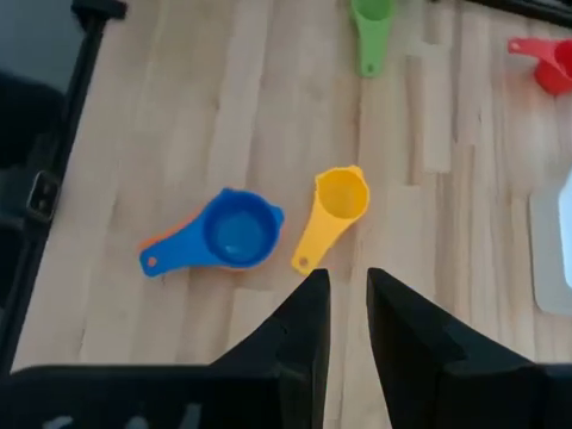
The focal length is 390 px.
Quick one: the surface at column 277, row 291 or the surface at column 427, row 373, which is farther out from the camera? The surface at column 277, row 291.
In this picture, how far from the camera is the surface at column 498, row 304? About 48 cm.
For this image, determine the depth of the surface at column 37, row 243. About 42 cm.
How far is the surface at column 87, row 69 from me, looking through this camera? About 48 cm.
What is the distance between the camera and the surface at column 130, row 88? About 48 cm.
Next, the distance between the surface at column 502, row 266 and the surface at column 277, row 291. About 30 cm.
